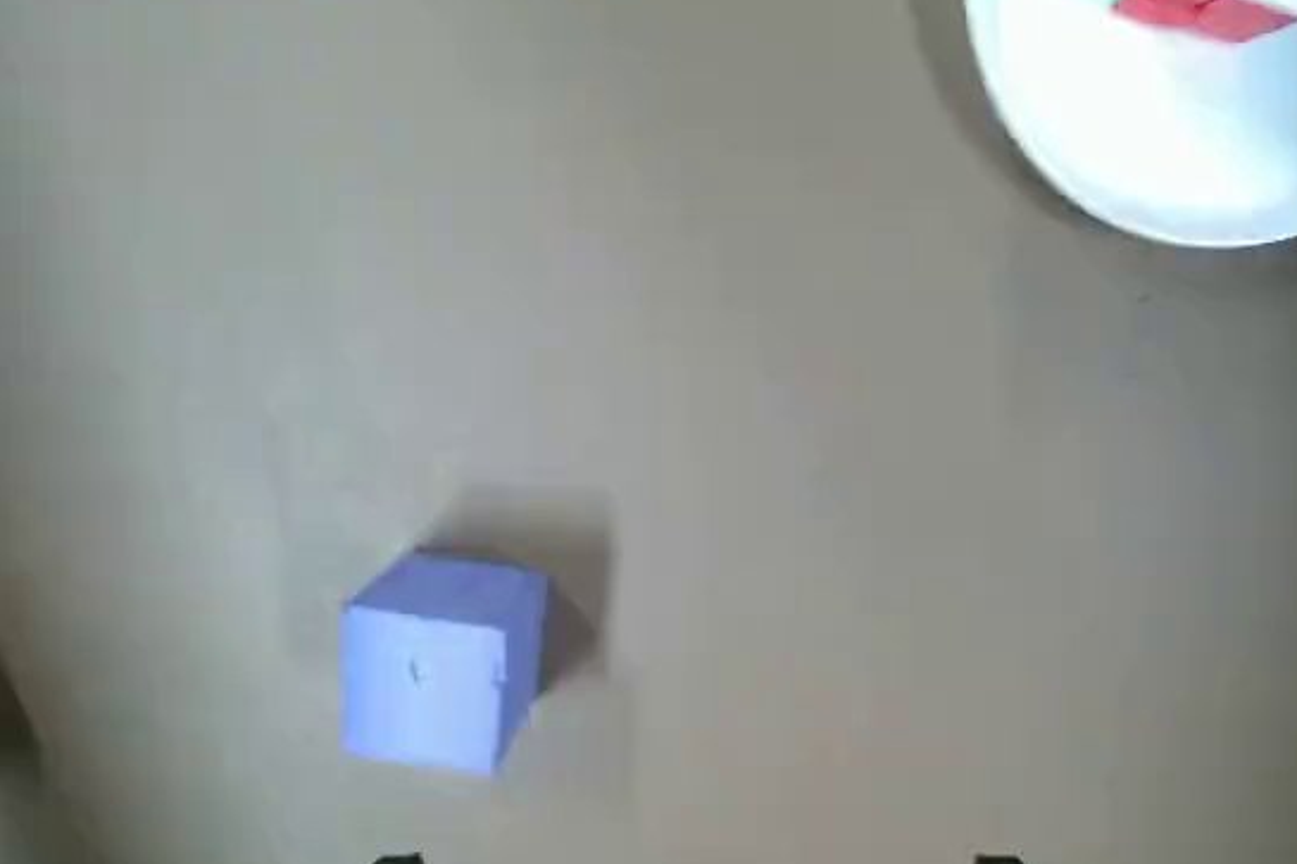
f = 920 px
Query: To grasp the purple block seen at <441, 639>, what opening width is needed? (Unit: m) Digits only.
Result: 0.074
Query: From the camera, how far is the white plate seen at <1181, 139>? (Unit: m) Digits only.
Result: 0.313
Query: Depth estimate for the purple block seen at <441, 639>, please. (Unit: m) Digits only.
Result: 0.323
